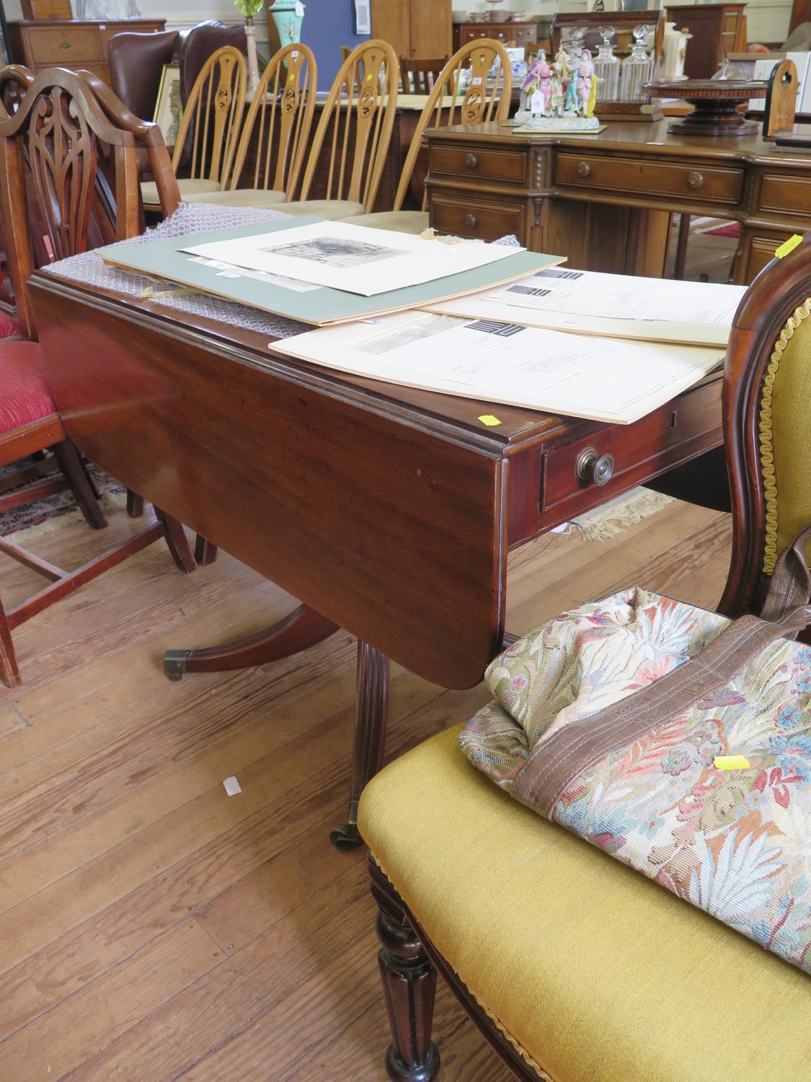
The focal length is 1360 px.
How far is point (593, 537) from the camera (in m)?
3.438
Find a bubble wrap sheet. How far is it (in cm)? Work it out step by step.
Location: (192, 301)
Edges: (42, 268), (516, 246)
Apparent size = sqrt((516 - 42)^2 + (268 - 246)^2) = 475 px
Actual size ≈ 91.8 cm
Depth = focal length * actual size / apparent size = 1360 * 91.8 / 475 = 262.8 cm
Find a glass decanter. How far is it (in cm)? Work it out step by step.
Location: (636, 68)
Edges: (631, 101), (644, 24)
Apparent size = sqrt((644 - 631)^2 + (101 - 24)^2) = 78 px
Actual size ≈ 23.4 cm
Depth = focal length * actual size / apparent size = 1360 * 23.4 / 78 = 408.0 cm
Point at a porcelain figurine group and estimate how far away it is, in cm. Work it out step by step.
Location: (561, 84)
Edges: (527, 102), (592, 68)
Apparent size = sqrt((592 - 527)^2 + (102 - 68)^2) = 73 px
Actual size ≈ 21.4 cm
Depth = focal length * actual size / apparent size = 1360 * 21.4 / 73 = 398.7 cm
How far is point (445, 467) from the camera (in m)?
2.139
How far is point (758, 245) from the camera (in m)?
3.451
